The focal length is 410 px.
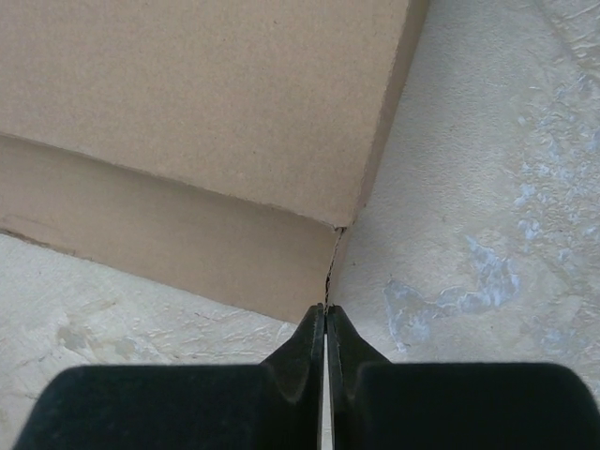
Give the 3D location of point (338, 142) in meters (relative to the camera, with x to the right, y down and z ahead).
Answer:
(0.010, -0.021, 0.105)

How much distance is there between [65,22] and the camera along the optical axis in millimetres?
115

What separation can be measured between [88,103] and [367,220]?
0.345ft

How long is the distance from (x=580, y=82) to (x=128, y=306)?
0.215 m

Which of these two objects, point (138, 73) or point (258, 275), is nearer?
point (138, 73)

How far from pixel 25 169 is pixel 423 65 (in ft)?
0.590

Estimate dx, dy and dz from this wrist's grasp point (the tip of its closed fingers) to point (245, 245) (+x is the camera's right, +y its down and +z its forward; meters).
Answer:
(-0.033, -0.020, 0.030)

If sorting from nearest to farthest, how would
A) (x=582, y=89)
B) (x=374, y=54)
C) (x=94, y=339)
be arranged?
1. (x=374, y=54)
2. (x=582, y=89)
3. (x=94, y=339)

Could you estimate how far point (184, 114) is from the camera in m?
0.112

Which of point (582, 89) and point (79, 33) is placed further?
point (582, 89)

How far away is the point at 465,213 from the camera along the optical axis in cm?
15.8

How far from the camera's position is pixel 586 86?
140mm

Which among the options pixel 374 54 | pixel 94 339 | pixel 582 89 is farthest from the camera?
pixel 94 339

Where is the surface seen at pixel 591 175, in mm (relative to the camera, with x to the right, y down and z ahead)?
(110, -19, 145)

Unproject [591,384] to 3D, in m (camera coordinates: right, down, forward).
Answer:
(0.122, 0.067, 0.159)

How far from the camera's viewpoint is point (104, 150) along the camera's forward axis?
119mm

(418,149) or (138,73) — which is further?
(418,149)

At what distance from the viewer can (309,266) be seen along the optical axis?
17.3 cm

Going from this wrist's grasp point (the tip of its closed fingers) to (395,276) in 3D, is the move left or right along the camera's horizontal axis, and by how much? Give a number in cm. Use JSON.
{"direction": "right", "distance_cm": 3.0}

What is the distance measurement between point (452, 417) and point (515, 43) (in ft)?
0.508

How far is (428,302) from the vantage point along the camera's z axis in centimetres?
16.8

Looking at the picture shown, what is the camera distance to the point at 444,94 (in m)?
0.152

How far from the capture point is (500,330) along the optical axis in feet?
0.536

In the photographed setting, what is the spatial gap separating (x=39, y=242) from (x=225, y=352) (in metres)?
0.102

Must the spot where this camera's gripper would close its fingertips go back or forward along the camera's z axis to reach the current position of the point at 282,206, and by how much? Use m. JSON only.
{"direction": "back", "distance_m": 0.037}

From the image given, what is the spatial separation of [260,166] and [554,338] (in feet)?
0.461

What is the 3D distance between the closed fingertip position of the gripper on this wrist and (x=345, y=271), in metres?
0.030
